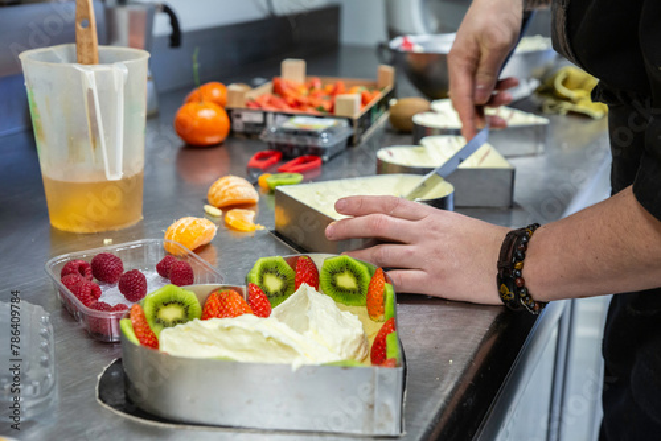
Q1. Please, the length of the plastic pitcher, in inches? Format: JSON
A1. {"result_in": 6.8}

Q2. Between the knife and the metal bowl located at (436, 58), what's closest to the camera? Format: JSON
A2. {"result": "knife"}

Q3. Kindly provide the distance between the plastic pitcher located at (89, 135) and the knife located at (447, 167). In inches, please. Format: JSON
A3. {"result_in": 13.6}

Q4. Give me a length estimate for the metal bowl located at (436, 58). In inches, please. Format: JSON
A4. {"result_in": 9.5}

